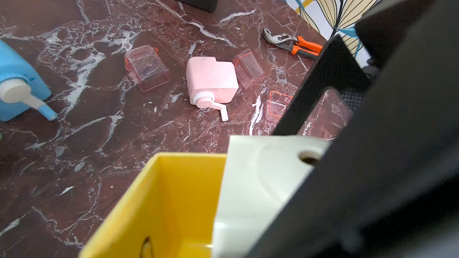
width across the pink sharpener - 3.3 inches
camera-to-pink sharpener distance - 13.3 inches
